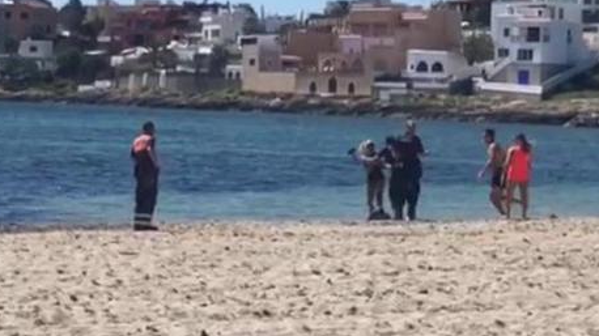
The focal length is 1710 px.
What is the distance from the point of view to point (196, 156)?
55221 mm

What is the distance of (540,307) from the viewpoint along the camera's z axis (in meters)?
12.9

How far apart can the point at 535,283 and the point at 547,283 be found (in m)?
0.10

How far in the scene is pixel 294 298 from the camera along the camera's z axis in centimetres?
1316

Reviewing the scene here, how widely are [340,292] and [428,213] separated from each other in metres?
15.6

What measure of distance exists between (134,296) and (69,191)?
22864mm

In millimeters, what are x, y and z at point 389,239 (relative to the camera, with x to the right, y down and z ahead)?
(990, 795, 18873)

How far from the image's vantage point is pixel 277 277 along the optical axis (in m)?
14.6

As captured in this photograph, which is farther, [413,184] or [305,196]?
[305,196]

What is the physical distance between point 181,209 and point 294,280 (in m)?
16.3

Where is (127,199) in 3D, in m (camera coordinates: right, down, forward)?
(-3.34, 0.61, 33.38)

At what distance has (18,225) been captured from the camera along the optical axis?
24445mm

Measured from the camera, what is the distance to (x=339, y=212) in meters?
29.6

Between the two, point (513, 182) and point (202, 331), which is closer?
point (202, 331)

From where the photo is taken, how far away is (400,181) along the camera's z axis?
939 inches

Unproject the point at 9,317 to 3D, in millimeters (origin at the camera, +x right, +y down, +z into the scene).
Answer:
(-2002, 1030, 11940)

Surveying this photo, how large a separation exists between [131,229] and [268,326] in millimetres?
10066

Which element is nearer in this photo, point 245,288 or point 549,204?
point 245,288

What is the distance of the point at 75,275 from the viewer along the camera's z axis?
14.5 m

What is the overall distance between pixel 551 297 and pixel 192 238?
20.9 ft

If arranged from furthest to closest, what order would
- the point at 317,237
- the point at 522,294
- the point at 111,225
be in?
1. the point at 111,225
2. the point at 317,237
3. the point at 522,294

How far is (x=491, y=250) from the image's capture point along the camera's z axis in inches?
679

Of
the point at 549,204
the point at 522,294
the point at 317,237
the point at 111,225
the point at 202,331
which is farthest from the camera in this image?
the point at 549,204
